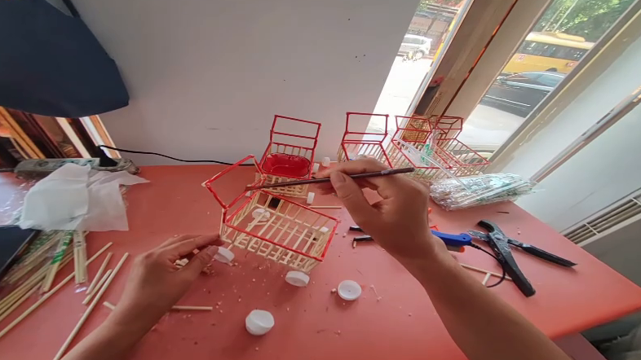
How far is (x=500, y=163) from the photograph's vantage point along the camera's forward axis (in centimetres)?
123.9

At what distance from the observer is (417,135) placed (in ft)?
2.604

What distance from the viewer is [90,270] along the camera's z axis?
33.3 cm

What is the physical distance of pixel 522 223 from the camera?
56.8 centimetres

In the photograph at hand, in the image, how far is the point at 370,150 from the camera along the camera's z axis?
632 mm

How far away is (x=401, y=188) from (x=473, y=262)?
1.157ft

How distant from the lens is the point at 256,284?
34.6cm

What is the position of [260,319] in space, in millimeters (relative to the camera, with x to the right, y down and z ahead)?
(-70, 216, 288)

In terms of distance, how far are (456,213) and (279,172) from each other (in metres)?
0.402

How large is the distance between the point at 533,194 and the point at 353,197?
2.099ft

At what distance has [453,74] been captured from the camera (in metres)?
0.769

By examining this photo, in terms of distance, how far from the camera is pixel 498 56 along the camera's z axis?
2.083ft

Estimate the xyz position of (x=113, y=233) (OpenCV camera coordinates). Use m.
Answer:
(-0.326, 0.113, 0.399)

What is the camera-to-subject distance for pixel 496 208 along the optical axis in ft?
1.987

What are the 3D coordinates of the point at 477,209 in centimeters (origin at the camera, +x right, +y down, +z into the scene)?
(35.5, 9.0, 59.2)

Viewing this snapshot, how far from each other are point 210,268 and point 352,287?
20.4cm

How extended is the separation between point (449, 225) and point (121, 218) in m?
0.586

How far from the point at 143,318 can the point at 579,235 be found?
0.818 meters
